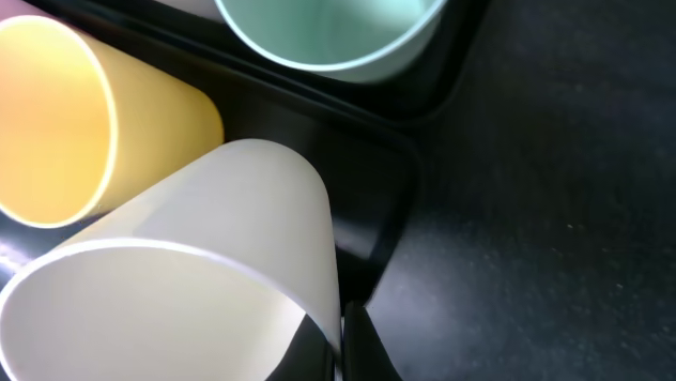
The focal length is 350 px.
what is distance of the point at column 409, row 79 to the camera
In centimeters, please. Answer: Depth: 17.4 centimeters.
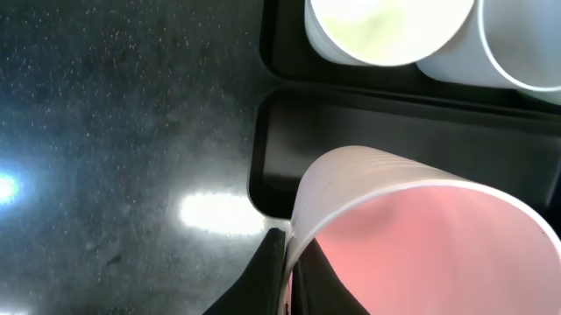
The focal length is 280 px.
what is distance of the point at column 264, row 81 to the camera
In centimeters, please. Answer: Depth: 21.6 centimeters.
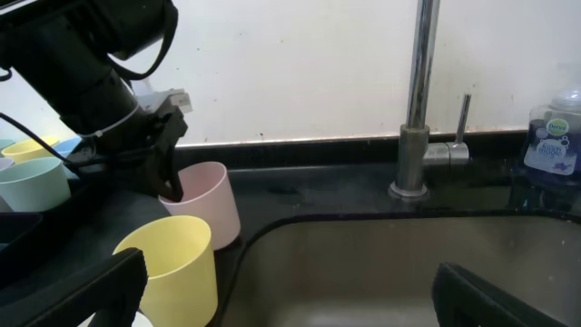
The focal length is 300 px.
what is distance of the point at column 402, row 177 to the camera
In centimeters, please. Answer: Depth: 41.0 centimeters.
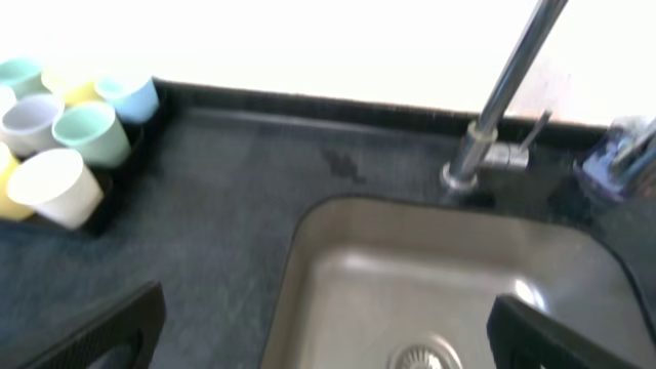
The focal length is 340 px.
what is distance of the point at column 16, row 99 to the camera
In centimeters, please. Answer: Depth: 46.4 centimeters.
